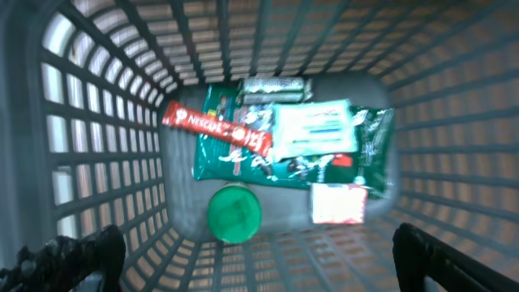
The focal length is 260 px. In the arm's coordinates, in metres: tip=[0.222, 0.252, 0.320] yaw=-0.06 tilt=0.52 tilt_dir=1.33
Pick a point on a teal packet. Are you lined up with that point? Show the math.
Teal packet: at (228, 162)
Where the gripper would land: (239, 184)
Offset right in the picture: about -0.016 m
Offset up in the picture: about 0.027 m
Picture right, in the arm's axes = (cos(yaw), sin(yaw)) = (cos(-0.06), sin(-0.06)) = (0.998, -0.060)
Picture up, in the arm's axes = (-sin(yaw), cos(yaw)) = (0.060, 0.998)
Move = offset right * picture right + offset up * picture up = -0.016 * (0.998, -0.060) + 0.027 * (0.060, 0.998) = (-0.014, 0.028) m
Goal = tip + move = (0.222, 0.252) + (-0.014, 0.028) = (0.208, 0.280) m
Length of the move = sqrt((-0.014)^2 + 0.028^2) = 0.031 m
Lined up (within 0.02 m)? 0.031 >= 0.02, so no
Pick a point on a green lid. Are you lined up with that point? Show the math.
Green lid: at (235, 208)
Where the gripper would land: (239, 184)
Offset right in the picture: about -0.004 m
Offset up in the picture: about -0.026 m
Picture right, in the arm's axes = (cos(yaw), sin(yaw)) = (cos(-0.06), sin(-0.06)) = (0.998, -0.060)
Picture up, in the arm's axes = (-sin(yaw), cos(yaw)) = (0.060, 0.998)
Move = offset right * picture right + offset up * picture up = -0.004 * (0.998, -0.060) + (-0.026) * (0.060, 0.998) = (-0.006, -0.026) m
Goal = tip + move = (0.222, 0.252) + (-0.006, -0.026) = (0.216, 0.226) m
Length of the move = sqrt((-0.006)^2 + (-0.026)^2) = 0.027 m
Lined up (within 0.02 m)? 0.027 >= 0.02, so no
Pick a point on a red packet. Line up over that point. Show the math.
Red packet: at (184, 118)
Where the gripper would land: (239, 184)
Offset right in the picture: about -0.076 m
Offset up in the picture: about 0.089 m
Picture right, in the arm's axes = (cos(yaw), sin(yaw)) = (cos(-0.06), sin(-0.06)) = (0.998, -0.060)
Picture up, in the arm's axes = (-sin(yaw), cos(yaw)) = (0.060, 0.998)
Move = offset right * picture right + offset up * picture up = -0.076 * (0.998, -0.060) + 0.089 * (0.060, 0.998) = (-0.071, 0.093) m
Goal = tip + move = (0.222, 0.252) + (-0.071, 0.093) = (0.151, 0.345) m
Length of the move = sqrt((-0.071)^2 + 0.093^2) = 0.117 m
Lined up to begin with (within 0.02 m)? 0.117 >= 0.02, so no
